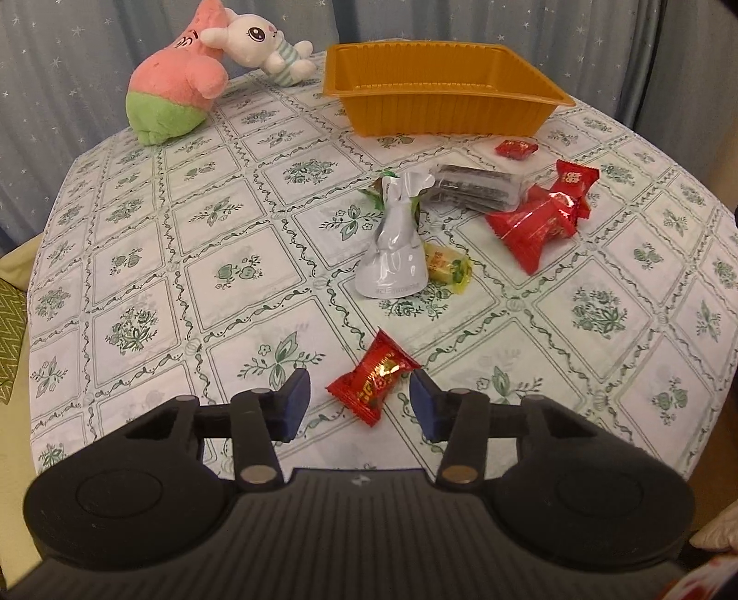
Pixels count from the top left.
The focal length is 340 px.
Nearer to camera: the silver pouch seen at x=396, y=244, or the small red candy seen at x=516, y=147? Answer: silver pouch
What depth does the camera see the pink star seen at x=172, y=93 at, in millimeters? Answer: 346
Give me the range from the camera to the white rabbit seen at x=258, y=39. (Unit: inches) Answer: 15.5
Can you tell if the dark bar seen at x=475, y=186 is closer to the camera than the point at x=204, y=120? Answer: yes
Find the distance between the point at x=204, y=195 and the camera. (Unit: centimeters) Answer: 31.9
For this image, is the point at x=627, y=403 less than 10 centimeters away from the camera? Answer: no
